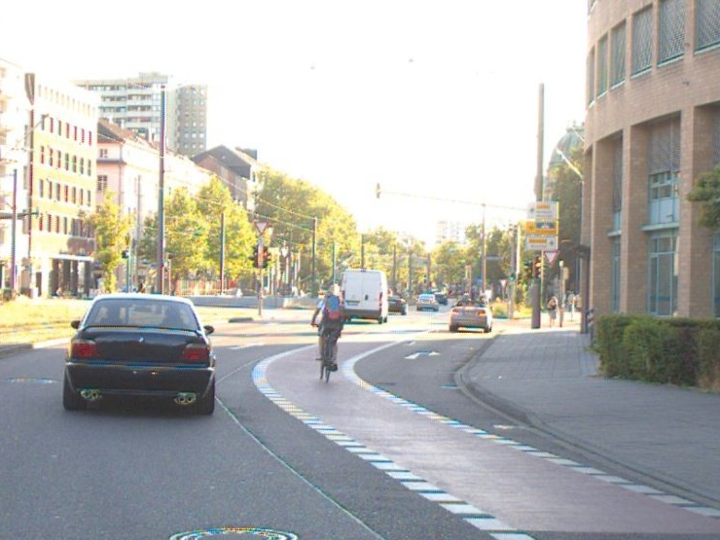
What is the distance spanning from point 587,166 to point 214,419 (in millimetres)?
46668

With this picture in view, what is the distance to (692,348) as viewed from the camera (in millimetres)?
25314

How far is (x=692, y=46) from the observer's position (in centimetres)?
4668

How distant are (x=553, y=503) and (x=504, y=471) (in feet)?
7.14

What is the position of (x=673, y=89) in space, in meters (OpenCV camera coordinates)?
(9.54, -5.25, 47.96)

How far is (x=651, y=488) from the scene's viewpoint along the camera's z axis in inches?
495

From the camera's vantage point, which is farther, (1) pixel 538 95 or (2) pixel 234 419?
(1) pixel 538 95

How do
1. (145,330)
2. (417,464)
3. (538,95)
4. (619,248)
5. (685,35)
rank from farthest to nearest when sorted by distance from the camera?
(538,95) → (619,248) → (685,35) → (145,330) → (417,464)

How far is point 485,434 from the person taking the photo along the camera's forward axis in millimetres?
17272

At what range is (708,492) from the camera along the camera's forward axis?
40.8ft

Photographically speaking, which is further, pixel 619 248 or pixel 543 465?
pixel 619 248

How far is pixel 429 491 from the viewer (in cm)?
1166

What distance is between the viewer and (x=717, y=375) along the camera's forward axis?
2452 cm

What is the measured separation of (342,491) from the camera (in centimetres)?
1154

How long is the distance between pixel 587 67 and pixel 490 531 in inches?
2155

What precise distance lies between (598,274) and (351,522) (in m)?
48.3

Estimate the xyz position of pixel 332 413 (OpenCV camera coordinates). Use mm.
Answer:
(-351, 1694, 19541)

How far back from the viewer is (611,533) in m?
9.96

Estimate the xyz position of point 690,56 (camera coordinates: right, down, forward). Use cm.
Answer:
(978, -601, 4668)

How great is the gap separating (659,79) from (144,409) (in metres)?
33.1

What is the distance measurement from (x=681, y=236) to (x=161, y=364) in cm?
3153

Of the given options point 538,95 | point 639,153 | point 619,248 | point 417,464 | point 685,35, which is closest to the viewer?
point 417,464

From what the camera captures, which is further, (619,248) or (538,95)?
(538,95)
